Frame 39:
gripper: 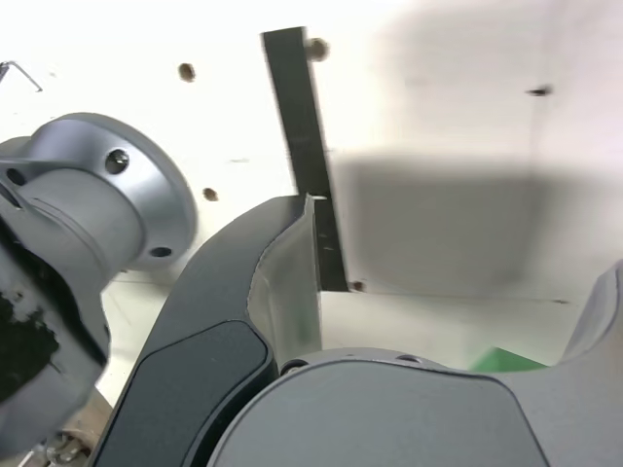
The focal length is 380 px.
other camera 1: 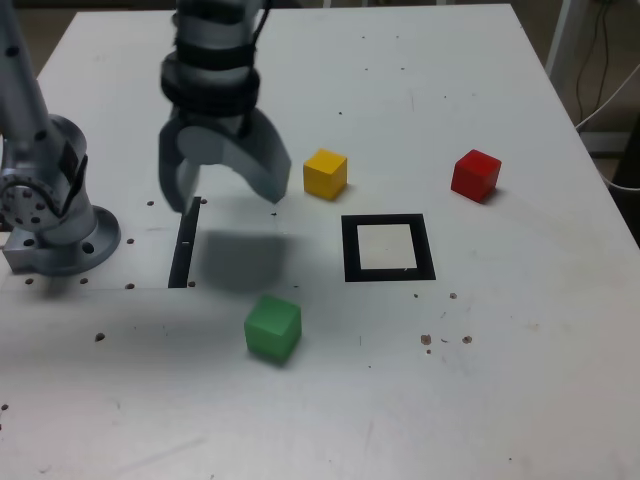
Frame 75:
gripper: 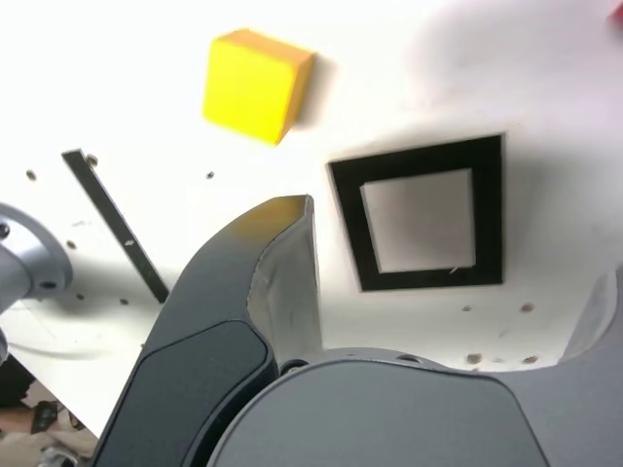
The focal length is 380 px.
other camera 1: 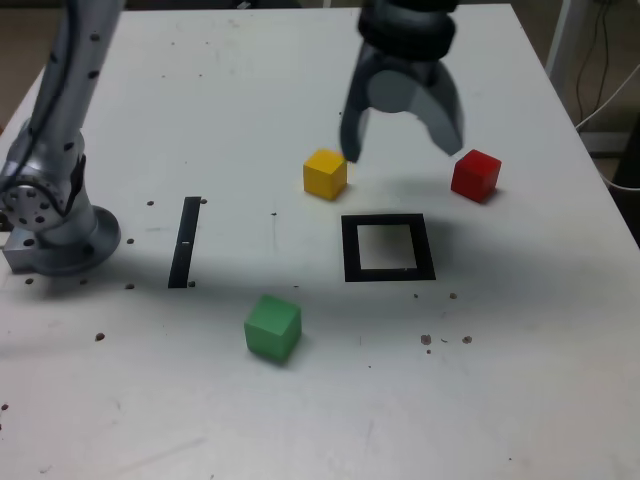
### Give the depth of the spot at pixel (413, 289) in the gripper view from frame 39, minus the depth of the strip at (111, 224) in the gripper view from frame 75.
-7.7 cm

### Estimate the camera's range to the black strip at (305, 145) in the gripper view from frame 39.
18.6 cm

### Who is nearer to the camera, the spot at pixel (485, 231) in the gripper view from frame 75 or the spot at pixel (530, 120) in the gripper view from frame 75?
the spot at pixel (530, 120) in the gripper view from frame 75

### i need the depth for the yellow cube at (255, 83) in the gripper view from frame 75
17.0 cm

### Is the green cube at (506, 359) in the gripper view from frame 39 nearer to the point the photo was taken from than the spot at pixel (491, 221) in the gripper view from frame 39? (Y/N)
N

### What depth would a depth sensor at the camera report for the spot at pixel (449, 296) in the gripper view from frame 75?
26.9 cm

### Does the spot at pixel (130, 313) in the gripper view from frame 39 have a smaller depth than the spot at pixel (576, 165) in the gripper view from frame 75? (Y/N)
N

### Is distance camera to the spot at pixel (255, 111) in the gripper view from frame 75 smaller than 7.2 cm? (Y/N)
N

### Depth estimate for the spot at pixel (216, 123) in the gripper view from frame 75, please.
18.6 cm

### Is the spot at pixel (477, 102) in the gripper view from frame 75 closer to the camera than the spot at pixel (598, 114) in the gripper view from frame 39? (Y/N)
N

